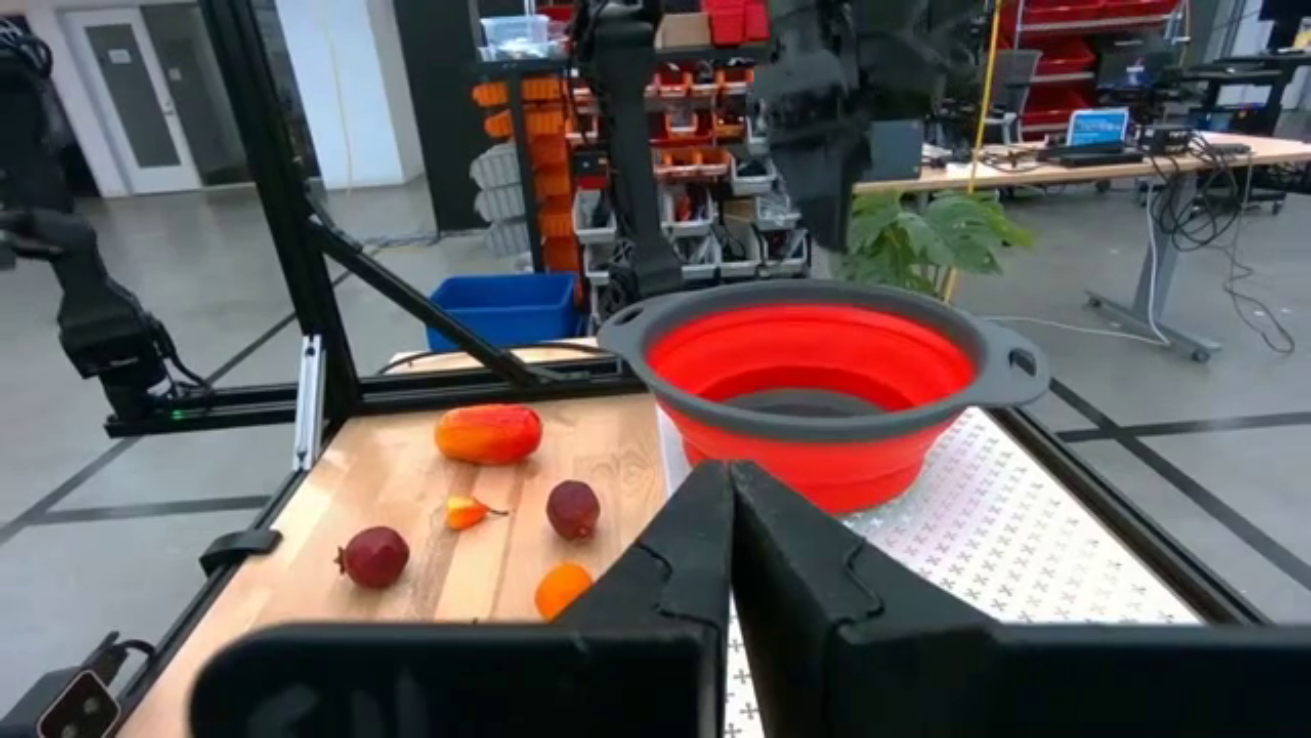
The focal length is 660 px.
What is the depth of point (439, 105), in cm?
444.2
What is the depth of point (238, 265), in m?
4.482
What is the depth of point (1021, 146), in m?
2.651
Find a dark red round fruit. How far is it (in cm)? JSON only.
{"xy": [371, 560], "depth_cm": 51.3}
